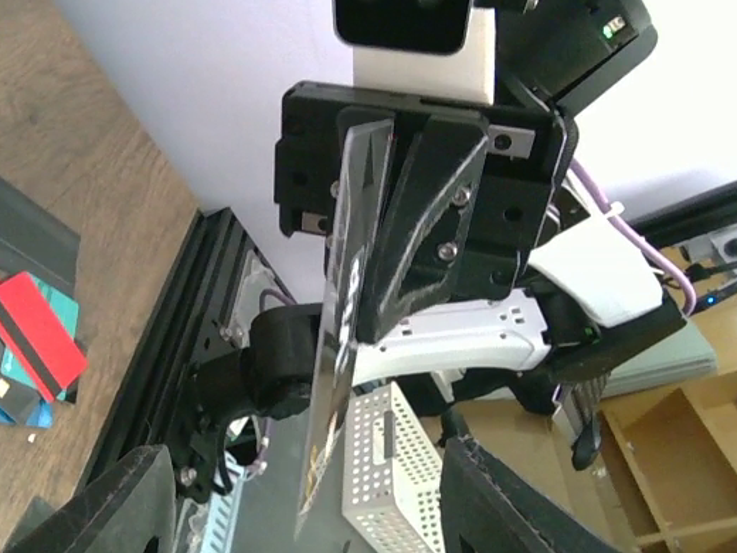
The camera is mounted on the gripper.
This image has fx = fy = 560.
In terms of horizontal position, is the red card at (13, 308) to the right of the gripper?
no
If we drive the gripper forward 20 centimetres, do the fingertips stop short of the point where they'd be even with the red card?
yes
